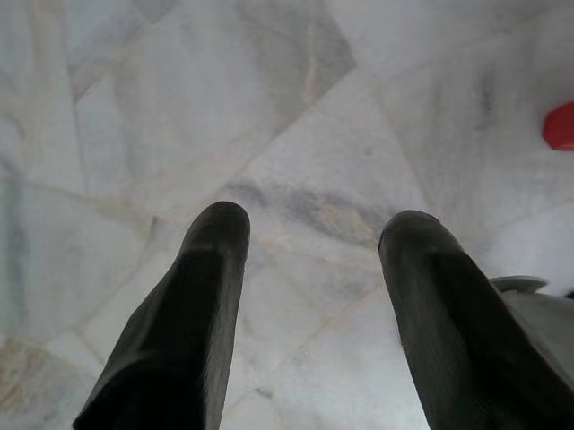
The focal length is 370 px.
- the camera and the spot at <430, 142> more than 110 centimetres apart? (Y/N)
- N
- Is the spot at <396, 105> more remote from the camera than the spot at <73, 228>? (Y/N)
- N
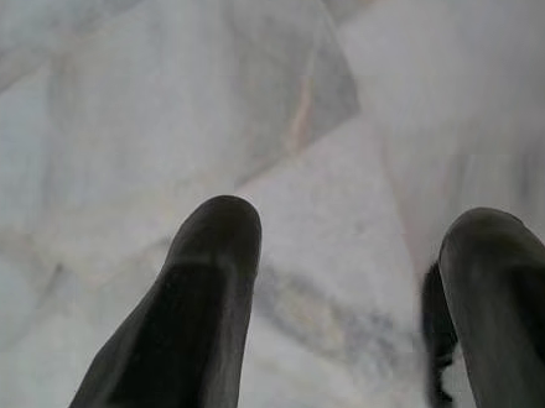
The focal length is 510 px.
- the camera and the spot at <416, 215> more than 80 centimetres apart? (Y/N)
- N
